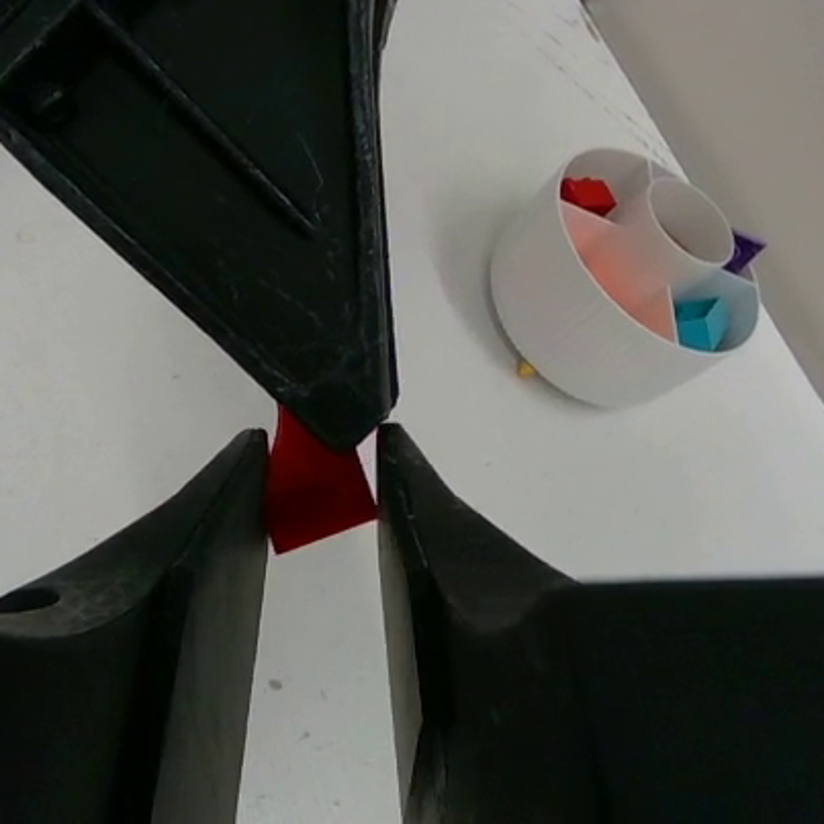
Prompt: After a vertical cut through the gripper's center, which piece, left or right, should I keep to hold on to the red lego brick near x=585, y=191?
Response: Right

Prompt: Moving the white divided dish near x=585, y=283 away from the photo's centre by pushing: which side is the pusher on, right or left?
Response: Left

Prompt: Does the right side of the frame lie nearer to the red lego brick near x=585, y=191 than the left side does?
Response: Yes

Prompt: Is the white divided dish near x=585, y=283 closer to the image's right edge than to its left edge?
Response: Yes

